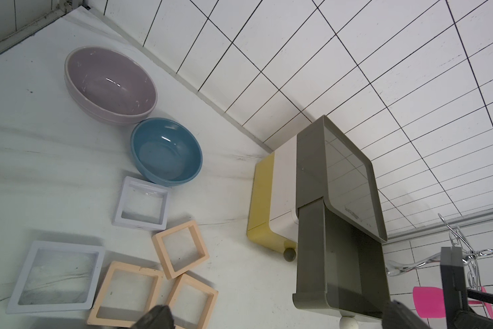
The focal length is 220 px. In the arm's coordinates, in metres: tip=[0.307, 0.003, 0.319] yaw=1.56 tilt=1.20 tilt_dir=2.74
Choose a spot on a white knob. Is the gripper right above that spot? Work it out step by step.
White knob: pixel (348, 321)
Going straight down, the gripper lands at: (103, 328)
Error right in the image: about 0.295 m
Error up in the image: about 0.010 m
Image right, in the arm's axes = (cos(yaw), sin(yaw)) = (cos(1.56), sin(1.56)) = (0.011, 1.000)
Image up, in the arm's axes = (-sin(yaw), cos(yaw)) = (-1.000, 0.011)
Move = error right * image right + error up * image up = 0.295 * (0.011, 1.000) + 0.010 * (-1.000, 0.011) = (-0.007, 0.295) m
Goal = tip + move = (0.307, 0.003) + (-0.007, 0.295) = (0.300, 0.298) m
Length of the move = sqrt((-0.007)^2 + 0.295^2) = 0.295 m
Lined up (within 0.02 m)? 0.295 >= 0.02, so no
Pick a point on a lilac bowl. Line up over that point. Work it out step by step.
Lilac bowl: pixel (110, 86)
Going straight down, the gripper lands at: (103, 328)
Error right in the image: about -0.105 m, ignoring height (the point only appears right of the landing spot because of the viewpoint)
Error up in the image: about 0.332 m
Image right, in the arm's axes = (cos(yaw), sin(yaw)) = (cos(1.56), sin(1.56)) = (0.011, 1.000)
Image up, in the arm's axes = (-sin(yaw), cos(yaw)) = (-1.000, 0.011)
Move = error right * image right + error up * image up = -0.105 * (0.011, 1.000) + 0.332 * (-1.000, 0.011) = (-0.333, -0.101) m
Goal = tip + move = (0.307, 0.003) + (-0.333, -0.101) = (-0.026, -0.098) m
Length of the move = sqrt((-0.333)^2 + (-0.101)^2) = 0.348 m
Lined up already (within 0.02 m)? 0.348 >= 0.02, so no
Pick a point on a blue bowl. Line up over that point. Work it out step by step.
Blue bowl: pixel (165, 148)
Going straight down, the gripper lands at: (103, 328)
Error right in the image: about 0.008 m
Error up in the image: about 0.270 m
Image right, in the arm's axes = (cos(yaw), sin(yaw)) = (cos(1.56), sin(1.56)) = (0.011, 1.000)
Image up, in the arm's axes = (-sin(yaw), cos(yaw)) = (-1.000, 0.011)
Move = error right * image right + error up * image up = 0.008 * (0.011, 1.000) + 0.270 * (-1.000, 0.011) = (-0.270, 0.011) m
Goal = tip + move = (0.307, 0.003) + (-0.270, 0.011) = (0.037, 0.014) m
Length of the move = sqrt((-0.270)^2 + 0.011^2) = 0.270 m
Lined up already (within 0.02 m)? 0.270 >= 0.02, so no
